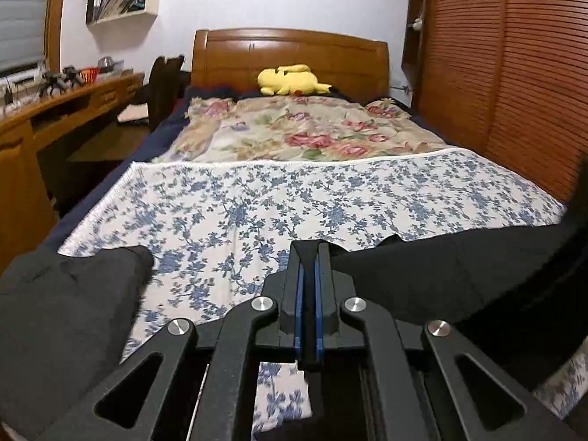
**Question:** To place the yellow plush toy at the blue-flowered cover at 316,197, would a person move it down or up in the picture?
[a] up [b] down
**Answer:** [b]

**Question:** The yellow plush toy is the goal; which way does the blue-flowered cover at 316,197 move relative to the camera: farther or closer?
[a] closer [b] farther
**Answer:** [b]

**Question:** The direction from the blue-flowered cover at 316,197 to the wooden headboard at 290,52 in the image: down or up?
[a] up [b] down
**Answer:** [a]

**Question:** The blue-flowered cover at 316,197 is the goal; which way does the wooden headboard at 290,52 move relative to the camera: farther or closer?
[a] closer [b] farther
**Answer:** [a]

